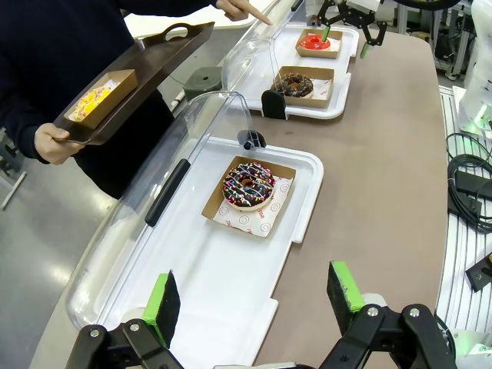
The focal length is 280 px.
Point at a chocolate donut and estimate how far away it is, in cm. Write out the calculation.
Pixel: (250, 182)
Endpoints: (231, 204), (267, 168)
Apparent size = √((267 − 231)² + (204 − 168)²) = 51 px
Actual size ≈ 9.2 cm
Distance from the camera = focal length × actual size / apparent size = 280 × 9.2 / 51 = 50.5 cm
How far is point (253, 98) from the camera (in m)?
0.680
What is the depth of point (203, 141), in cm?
38.5
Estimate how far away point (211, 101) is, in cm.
42.8
